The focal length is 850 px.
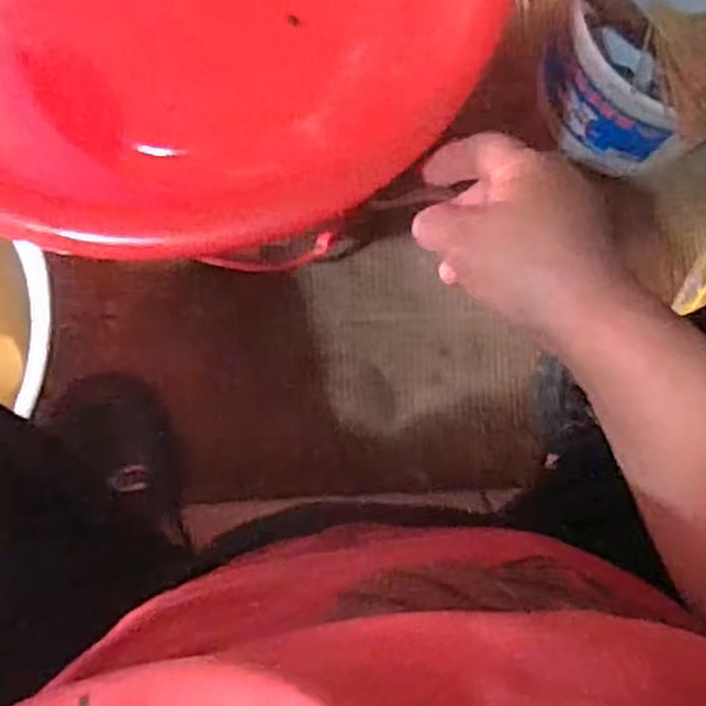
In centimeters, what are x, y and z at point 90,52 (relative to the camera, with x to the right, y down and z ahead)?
(-15.5, -17.9, 52.9)

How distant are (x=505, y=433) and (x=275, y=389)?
7.98 inches

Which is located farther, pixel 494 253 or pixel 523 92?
pixel 523 92

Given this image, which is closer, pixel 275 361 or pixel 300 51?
pixel 300 51

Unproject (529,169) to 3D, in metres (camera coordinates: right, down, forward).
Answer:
(0.078, -0.080, 0.366)

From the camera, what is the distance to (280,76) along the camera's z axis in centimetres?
54.0

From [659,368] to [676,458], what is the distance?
36 mm

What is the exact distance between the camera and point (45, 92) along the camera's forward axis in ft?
1.710

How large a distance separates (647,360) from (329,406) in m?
0.437

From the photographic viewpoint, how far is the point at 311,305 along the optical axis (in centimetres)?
74.7

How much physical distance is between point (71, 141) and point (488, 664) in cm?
43.2

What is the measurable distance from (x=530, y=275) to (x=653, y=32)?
416 mm

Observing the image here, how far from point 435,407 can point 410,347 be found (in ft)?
0.186

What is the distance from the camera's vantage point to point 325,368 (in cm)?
74.4

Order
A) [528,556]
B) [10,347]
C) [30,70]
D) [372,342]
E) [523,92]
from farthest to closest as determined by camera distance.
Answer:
[523,92]
[372,342]
[10,347]
[30,70]
[528,556]

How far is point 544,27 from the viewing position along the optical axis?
786 millimetres

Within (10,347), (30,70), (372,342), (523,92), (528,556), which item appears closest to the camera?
(528,556)

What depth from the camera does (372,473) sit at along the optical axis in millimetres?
729

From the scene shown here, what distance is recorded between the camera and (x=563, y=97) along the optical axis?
700 millimetres

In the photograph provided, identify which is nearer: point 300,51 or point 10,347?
point 300,51

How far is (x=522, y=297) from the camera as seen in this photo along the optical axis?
0.351 m

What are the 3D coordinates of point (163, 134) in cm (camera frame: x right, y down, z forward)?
(-11.4, -13.3, 53.3)

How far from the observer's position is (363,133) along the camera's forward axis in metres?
0.523
